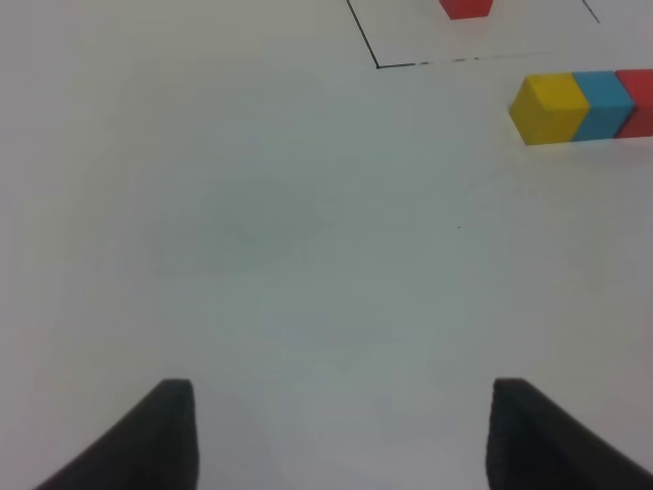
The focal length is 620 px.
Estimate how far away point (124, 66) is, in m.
0.50
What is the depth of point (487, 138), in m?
0.48
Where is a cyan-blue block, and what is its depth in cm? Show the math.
Location: (610, 102)
Edge pixels: (604, 71), (604, 138)
Size in the image = 138 − 71 = 67 px
True size ≈ 5.1 cm
Depth = focal length × true size ÷ size in the image = 620 × 5.1 ÷ 67 = 47.2 cm
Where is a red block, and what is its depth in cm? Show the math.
Location: (638, 81)
Edge pixels: (634, 69), (634, 137)
Size in the image = 137 − 69 = 68 px
True size ≈ 5.2 cm
Depth = focal length × true size ÷ size in the image = 620 × 5.2 ÷ 68 = 47.4 cm
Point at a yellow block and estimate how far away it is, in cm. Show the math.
Location: (549, 109)
Edge pixels: (510, 111), (589, 106)
Size in the image = √((589 − 510)² + (111 − 106)²) = 79 px
True size ≈ 6.0 cm
Depth = focal length × true size ÷ size in the image = 620 × 6.0 ÷ 79 = 47.1 cm
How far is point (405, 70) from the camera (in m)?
0.52
